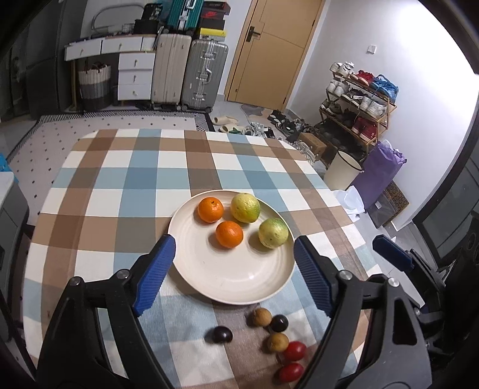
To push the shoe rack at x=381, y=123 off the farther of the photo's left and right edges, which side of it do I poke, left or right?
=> right
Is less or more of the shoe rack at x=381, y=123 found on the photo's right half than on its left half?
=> more
